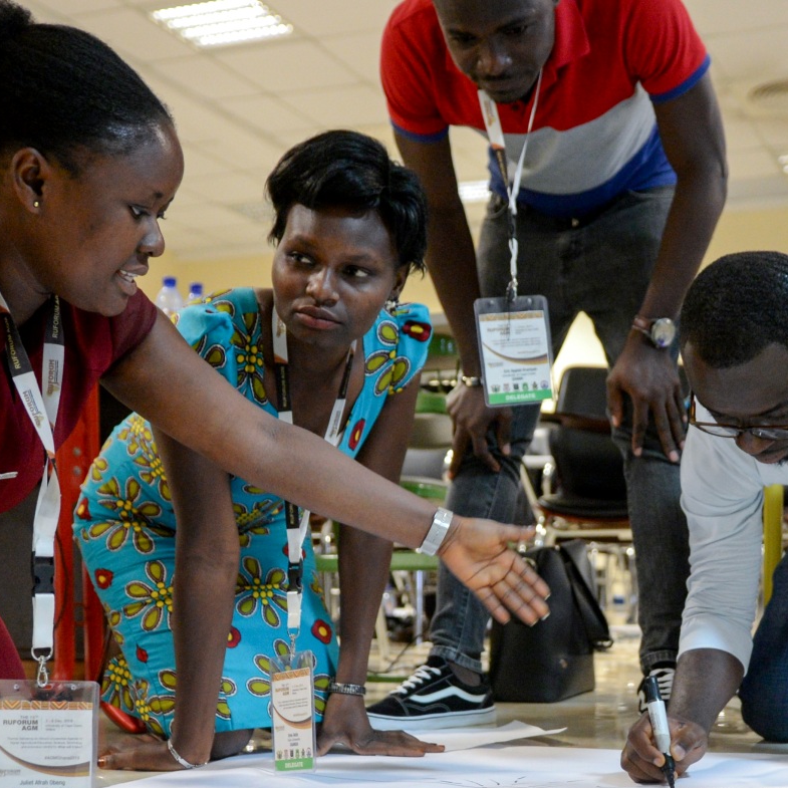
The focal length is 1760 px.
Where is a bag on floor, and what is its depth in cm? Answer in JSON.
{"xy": [555, 635], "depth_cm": 286.5}
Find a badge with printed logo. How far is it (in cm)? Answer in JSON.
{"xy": [41, 755], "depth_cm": 163.0}
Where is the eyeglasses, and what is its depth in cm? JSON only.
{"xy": [756, 430], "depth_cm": 189.2}
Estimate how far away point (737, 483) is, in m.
2.126
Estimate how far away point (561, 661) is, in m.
2.861
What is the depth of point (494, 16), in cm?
224.7
